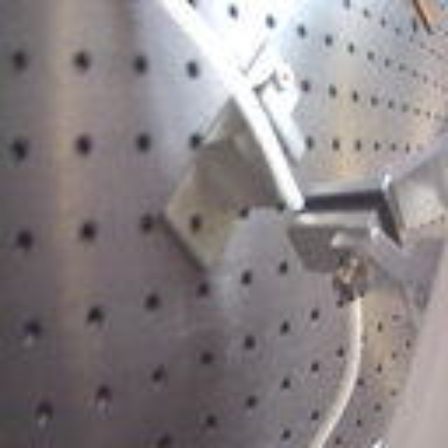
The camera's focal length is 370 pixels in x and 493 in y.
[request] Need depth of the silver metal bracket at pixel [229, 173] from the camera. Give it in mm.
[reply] about 153 millimetres
